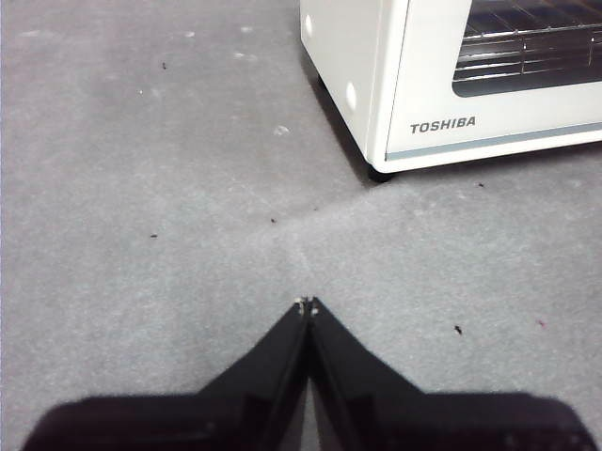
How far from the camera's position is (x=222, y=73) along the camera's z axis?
0.414m

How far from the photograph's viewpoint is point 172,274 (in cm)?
23.7

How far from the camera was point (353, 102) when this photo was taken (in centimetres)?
26.9

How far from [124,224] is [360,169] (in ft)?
0.528

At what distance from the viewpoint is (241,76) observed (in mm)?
410

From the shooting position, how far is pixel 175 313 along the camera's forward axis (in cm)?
21.9

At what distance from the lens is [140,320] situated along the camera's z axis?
0.216m

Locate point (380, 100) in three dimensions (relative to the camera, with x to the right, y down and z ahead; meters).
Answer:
(0.038, -0.067, 0.226)

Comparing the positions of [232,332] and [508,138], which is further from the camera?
[508,138]

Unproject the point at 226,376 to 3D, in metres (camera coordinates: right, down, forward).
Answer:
(-0.016, 0.030, 0.084)

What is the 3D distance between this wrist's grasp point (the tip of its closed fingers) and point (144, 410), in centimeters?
7.2

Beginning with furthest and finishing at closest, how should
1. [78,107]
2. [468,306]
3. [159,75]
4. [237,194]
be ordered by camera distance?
1. [159,75]
2. [78,107]
3. [237,194]
4. [468,306]

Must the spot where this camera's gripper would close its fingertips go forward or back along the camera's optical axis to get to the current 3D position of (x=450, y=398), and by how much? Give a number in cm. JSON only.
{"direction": "back", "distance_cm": 6.7}

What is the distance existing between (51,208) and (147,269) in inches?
3.52

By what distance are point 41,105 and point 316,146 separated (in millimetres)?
241

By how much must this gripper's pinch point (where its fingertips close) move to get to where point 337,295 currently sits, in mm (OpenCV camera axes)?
(14, 7, 104)

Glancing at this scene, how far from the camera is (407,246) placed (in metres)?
0.252

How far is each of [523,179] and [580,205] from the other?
0.126 feet

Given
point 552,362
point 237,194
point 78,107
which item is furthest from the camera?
point 78,107

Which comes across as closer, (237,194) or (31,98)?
(237,194)

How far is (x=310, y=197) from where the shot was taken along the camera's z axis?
28.4 centimetres

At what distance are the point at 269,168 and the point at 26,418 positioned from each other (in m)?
0.198

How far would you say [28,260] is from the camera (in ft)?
0.797

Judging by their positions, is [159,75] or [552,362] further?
[159,75]

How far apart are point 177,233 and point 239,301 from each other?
66 mm

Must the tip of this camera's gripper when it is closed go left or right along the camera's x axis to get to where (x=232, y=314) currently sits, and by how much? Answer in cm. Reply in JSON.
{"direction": "left", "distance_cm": 4.0}

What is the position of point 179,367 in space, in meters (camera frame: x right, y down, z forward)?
(-0.060, 0.066, 0.198)
